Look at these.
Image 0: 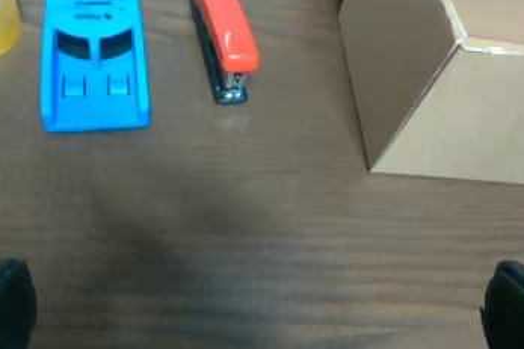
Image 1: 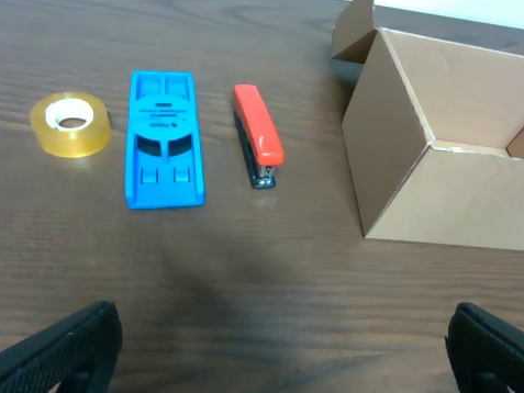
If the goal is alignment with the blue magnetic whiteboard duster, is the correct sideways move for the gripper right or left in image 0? Left
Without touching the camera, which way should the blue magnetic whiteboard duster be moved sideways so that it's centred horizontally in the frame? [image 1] Right
